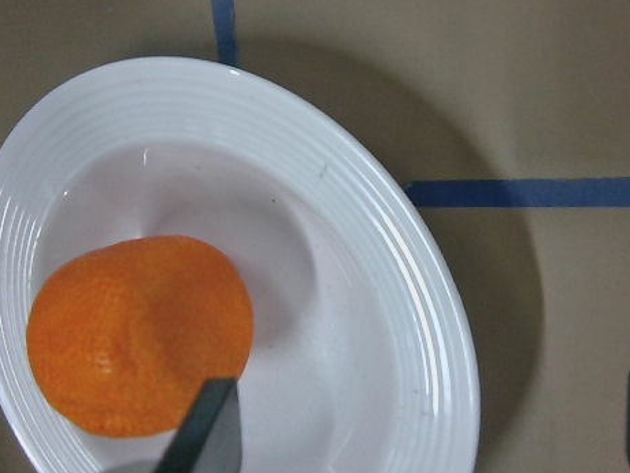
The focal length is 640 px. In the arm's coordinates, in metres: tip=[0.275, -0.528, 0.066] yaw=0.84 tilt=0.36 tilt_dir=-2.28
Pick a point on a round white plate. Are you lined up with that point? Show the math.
Round white plate: pixel (359, 391)
Where the gripper would land: (468, 326)
Error right in the image ≈ -0.047 m
Error up in the image ≈ -0.038 m
Image right, in the arm's axes = (cos(yaw), sin(yaw)) = (cos(0.84), sin(0.84)) = (0.667, 0.745)
Image up, in the arm's axes = (-sin(yaw), cos(yaw)) = (-0.745, 0.667)
Move = error right × image right + error up × image up = -0.047 × (0.667, 0.745) + (-0.038) × (-0.745, 0.667) = (-0.003, -0.060) m
Goal = tip + move = (0.275, -0.528) + (-0.003, -0.060) = (0.272, -0.588) m
Distance to move = √((-0.003)² + (-0.060)²) = 0.060 m
Lined up (within 0.02 m)? 0.060 ≥ 0.02, so no
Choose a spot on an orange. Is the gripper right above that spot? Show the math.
Orange: pixel (140, 320)
Where the gripper would land: (468, 326)
Error right in the image ≈ -0.098 m
Error up in the image ≈ 0.004 m
Image right, in the arm's axes = (cos(yaw), sin(yaw)) = (cos(0.84), sin(0.84)) = (0.667, 0.745)
Image up, in the arm's axes = (-sin(yaw), cos(yaw)) = (-0.745, 0.667)
Move = error right × image right + error up × image up = -0.098 × (0.667, 0.745) + 0.004 × (-0.745, 0.667) = (-0.068, -0.070) m
Goal = tip + move = (0.275, -0.528) + (-0.068, -0.070) = (0.207, -0.598) m
Distance to move = √((-0.068)² + (-0.070)²) = 0.098 m
Lined up (within 0.02 m)? 0.098 ≥ 0.02, so no
